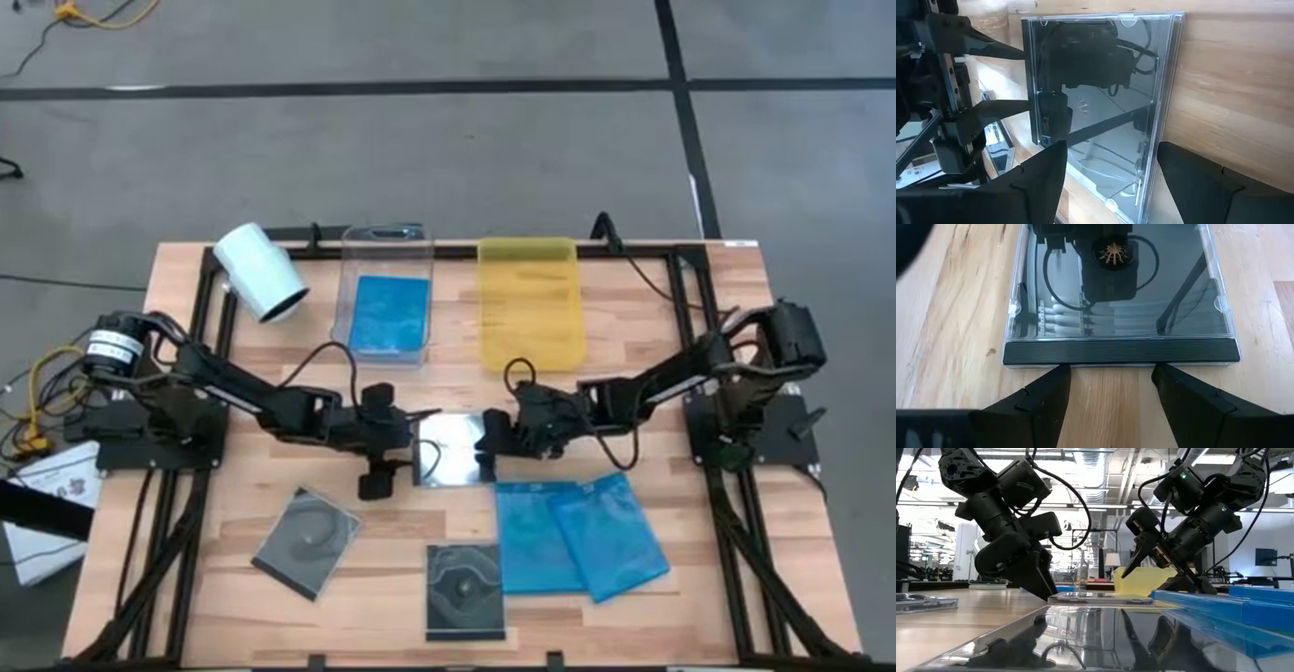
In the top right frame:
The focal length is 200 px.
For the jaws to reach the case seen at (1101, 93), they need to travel 0.01 meters to the left, 0.02 meters up and 0.04 meters forward.
